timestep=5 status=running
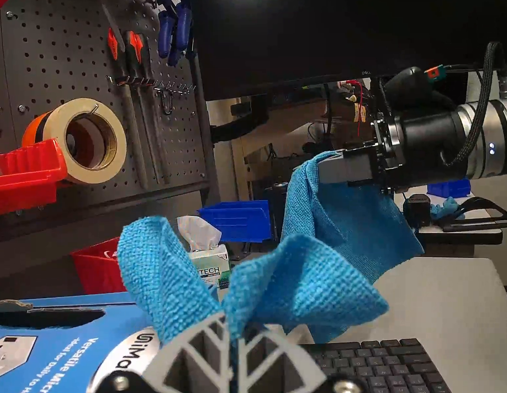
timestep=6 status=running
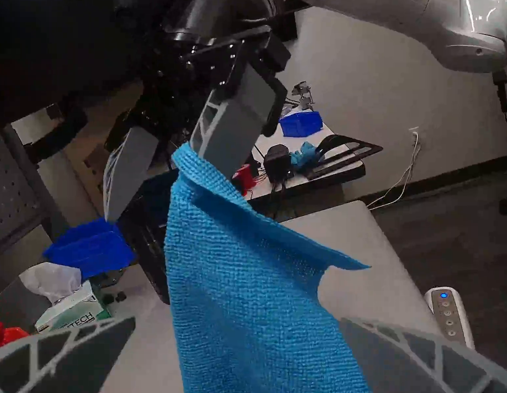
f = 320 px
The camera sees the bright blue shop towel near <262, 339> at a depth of 14.9 centimeters.
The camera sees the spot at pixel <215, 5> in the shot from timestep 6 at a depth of 20.7 centimeters.
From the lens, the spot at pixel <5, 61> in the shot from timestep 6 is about 41.0 centimeters away.
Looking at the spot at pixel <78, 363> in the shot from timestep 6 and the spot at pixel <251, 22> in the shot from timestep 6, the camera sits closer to the spot at pixel <78, 363> in the shot from timestep 6.
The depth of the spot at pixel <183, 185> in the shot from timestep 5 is 75.7 centimeters.
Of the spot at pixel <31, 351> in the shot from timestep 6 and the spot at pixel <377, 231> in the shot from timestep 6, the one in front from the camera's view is the spot at pixel <31, 351> in the shot from timestep 6.
